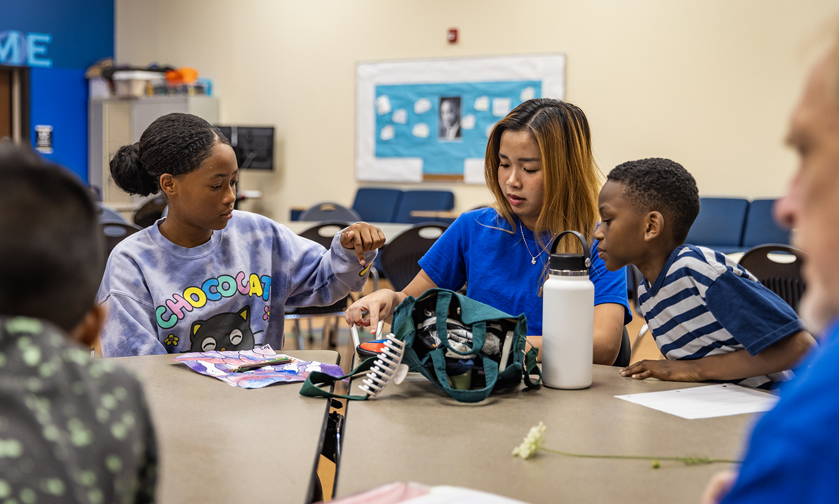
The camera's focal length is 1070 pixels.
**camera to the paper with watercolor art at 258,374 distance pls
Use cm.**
206.0 centimetres.

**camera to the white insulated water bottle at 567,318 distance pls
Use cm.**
194.2 centimetres.

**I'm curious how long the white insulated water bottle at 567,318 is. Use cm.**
28.5 centimetres.

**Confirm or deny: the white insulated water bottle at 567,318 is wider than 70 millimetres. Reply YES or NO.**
YES.

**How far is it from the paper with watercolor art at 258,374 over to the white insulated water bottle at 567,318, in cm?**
60.3 centimetres.

